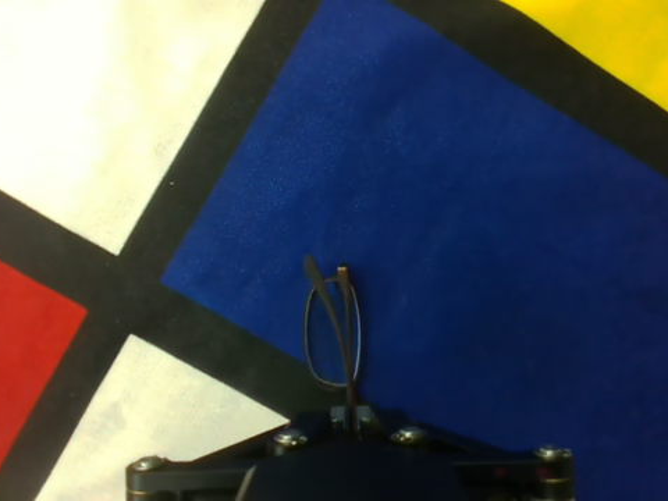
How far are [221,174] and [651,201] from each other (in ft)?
0.64

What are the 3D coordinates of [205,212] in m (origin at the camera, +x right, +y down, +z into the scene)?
(-0.057, -0.017, 0.279)

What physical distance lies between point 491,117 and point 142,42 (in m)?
0.15

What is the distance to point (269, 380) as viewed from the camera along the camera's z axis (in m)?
0.29

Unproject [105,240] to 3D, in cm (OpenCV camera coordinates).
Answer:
(-10.0, -0.5, 28.0)

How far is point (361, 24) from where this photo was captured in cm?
27.3

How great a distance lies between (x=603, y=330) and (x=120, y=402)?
0.22 m

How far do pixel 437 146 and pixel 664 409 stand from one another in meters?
0.16

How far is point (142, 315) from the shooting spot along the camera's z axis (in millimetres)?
283

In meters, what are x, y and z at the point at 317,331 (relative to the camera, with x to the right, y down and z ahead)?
(-0.007, 0.037, 0.285)

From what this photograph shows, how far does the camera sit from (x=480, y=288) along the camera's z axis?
0.28 metres

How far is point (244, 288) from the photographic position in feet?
0.93

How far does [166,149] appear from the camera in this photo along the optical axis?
0.908 ft

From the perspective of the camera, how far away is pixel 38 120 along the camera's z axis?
27.5 cm

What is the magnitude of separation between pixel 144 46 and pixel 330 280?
0.13 meters

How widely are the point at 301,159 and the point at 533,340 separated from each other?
13.5cm

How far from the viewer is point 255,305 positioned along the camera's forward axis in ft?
0.93

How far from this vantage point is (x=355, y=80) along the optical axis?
10.85 inches
